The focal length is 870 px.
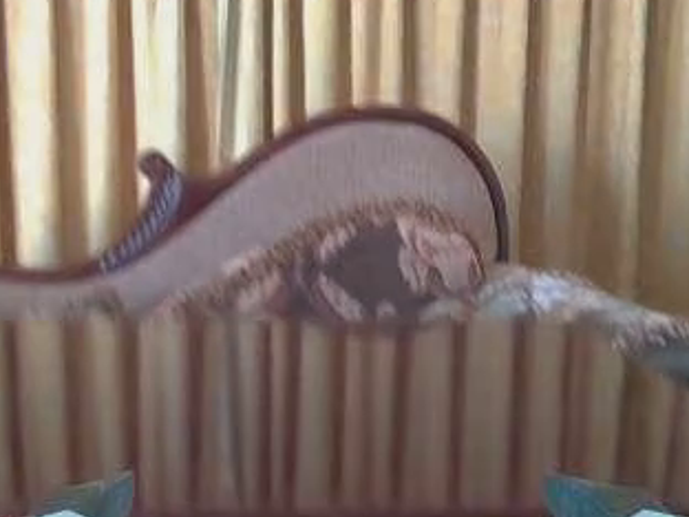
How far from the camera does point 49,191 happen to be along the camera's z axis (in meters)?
2.417

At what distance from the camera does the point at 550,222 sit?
8.601 ft

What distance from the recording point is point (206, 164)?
2474mm

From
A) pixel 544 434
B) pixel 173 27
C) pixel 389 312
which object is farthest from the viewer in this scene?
pixel 173 27

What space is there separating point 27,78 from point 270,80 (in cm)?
67.9

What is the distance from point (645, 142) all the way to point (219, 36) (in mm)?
1284

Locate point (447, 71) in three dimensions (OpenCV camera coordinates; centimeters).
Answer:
(29.7, -54.3, 255.8)

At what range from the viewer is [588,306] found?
142.5 cm

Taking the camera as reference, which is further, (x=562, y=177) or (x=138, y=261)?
(x=562, y=177)

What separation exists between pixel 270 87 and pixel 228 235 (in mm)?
714

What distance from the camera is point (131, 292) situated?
1870 mm

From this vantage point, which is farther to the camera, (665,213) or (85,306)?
(665,213)

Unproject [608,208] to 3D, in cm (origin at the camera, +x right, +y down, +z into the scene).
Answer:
(78.3, -14.6, 261.9)

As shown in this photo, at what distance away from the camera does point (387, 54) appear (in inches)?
99.46

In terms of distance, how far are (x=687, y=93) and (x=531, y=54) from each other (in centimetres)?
49.4

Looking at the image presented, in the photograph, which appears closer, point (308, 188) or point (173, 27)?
point (308, 188)

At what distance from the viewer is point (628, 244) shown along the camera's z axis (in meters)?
2.596

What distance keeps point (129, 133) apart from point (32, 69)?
315mm

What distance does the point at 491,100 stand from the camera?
2.567m

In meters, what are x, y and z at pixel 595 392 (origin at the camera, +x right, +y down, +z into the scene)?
(0.167, 0.089, 0.582)

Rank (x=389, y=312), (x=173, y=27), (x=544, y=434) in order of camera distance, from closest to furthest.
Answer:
(x=544, y=434) < (x=389, y=312) < (x=173, y=27)

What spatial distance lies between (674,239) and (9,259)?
6.496 ft

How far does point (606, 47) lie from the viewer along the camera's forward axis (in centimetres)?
260.4
